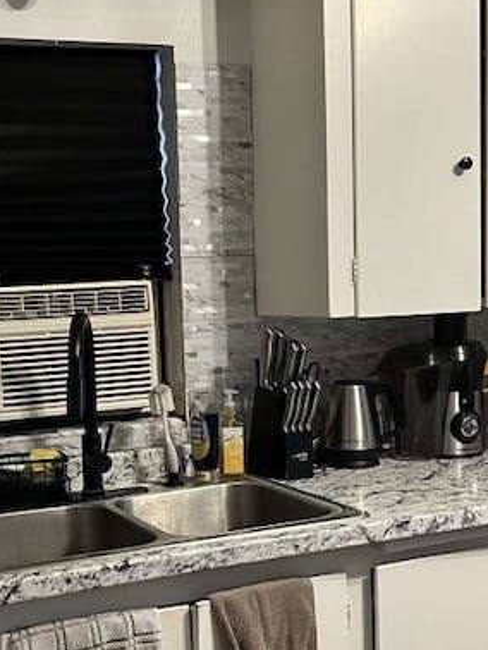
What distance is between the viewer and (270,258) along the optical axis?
108 inches

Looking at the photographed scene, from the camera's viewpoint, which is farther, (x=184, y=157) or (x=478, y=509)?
(x=184, y=157)

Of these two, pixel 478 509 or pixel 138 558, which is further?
pixel 478 509

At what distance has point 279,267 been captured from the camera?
2.71m

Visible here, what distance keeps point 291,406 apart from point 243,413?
21cm

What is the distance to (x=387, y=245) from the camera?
102 inches

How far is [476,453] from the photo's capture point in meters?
2.81

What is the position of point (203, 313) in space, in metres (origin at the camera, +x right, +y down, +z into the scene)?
(-0.10, -0.03, 2.75)

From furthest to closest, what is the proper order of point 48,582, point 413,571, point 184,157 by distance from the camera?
1. point 184,157
2. point 413,571
3. point 48,582

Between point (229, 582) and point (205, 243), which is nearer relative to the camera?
point (229, 582)

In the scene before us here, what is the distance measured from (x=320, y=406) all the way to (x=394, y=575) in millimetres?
662

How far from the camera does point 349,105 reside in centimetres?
253

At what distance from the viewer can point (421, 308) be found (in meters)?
2.64

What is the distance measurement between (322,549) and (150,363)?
0.79 m

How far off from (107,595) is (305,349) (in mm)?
975

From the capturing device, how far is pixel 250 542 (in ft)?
6.67

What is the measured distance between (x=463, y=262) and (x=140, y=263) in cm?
78

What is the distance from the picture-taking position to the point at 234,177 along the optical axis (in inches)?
109

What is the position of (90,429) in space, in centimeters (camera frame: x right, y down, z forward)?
(-35, 24, 241)

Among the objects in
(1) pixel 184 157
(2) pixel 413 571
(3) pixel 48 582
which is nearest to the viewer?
(3) pixel 48 582

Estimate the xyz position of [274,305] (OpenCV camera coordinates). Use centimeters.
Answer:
(7, -5, 274)

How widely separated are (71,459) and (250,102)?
102 cm

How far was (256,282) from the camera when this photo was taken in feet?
9.20
